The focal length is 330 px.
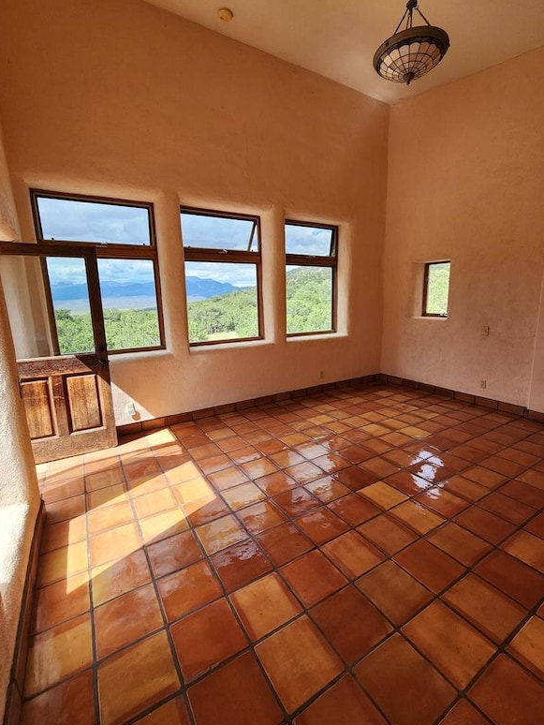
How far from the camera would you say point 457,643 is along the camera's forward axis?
1.37 m

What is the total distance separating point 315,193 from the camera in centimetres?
420

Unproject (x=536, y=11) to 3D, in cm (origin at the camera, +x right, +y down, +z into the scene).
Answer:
(235, -313, 284)

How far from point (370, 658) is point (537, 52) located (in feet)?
17.0

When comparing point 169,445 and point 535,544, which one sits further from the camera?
point 169,445

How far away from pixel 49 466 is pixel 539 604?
345cm

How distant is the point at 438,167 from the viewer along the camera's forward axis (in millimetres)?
4118

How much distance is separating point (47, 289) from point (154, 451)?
173cm

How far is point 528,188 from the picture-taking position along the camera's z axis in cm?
341

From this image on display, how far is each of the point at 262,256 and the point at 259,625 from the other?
3.58m

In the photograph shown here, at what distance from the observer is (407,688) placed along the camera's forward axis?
1228 mm

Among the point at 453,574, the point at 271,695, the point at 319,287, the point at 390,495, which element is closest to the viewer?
the point at 271,695

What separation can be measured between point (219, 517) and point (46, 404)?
6.06 ft

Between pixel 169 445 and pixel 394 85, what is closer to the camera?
pixel 169 445

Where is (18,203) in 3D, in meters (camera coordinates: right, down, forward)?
(-2.09, -1.31, 2.77)

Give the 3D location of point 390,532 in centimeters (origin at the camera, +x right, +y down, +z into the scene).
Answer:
(71, 101, 199)

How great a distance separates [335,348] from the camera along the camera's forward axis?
4.78 meters

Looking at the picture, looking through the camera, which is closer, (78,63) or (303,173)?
(78,63)

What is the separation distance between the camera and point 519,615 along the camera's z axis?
58.1 inches

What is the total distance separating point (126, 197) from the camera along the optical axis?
322 centimetres

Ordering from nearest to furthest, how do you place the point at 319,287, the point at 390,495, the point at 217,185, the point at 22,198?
the point at 390,495 < the point at 22,198 < the point at 217,185 < the point at 319,287

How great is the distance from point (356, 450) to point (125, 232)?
10.0 feet

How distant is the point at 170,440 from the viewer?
3.37 meters
